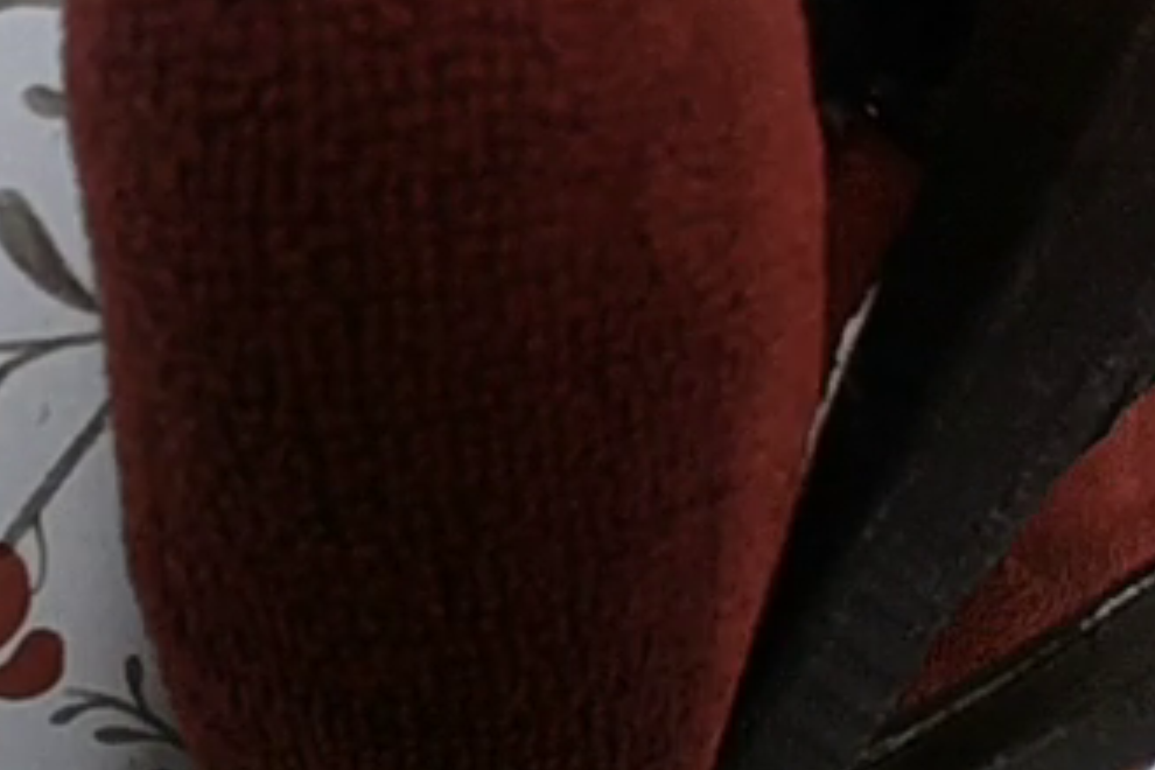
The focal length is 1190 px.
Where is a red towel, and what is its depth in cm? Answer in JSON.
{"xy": [460, 218], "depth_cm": 5.1}
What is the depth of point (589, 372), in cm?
5.4
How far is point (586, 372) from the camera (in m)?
0.054
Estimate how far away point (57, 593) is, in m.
0.091
